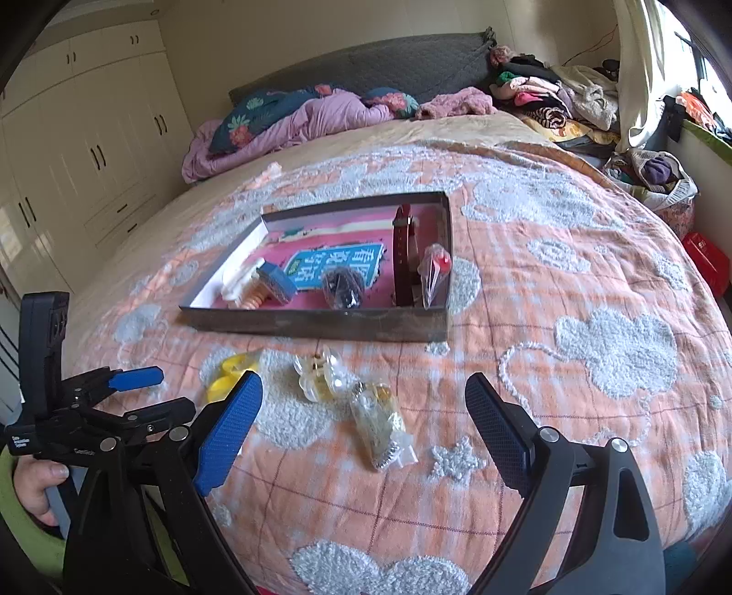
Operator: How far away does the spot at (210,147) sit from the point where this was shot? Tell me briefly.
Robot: The camera is 1308 millimetres from the spot at (210,147).
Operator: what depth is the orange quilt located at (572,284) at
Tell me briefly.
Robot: Somewhere near 223 millimetres.
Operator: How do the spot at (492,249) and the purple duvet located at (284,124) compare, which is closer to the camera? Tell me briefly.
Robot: It looks like the spot at (492,249) is nearer.
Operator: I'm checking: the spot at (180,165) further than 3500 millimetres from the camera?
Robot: no
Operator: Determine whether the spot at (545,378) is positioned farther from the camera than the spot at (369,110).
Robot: no
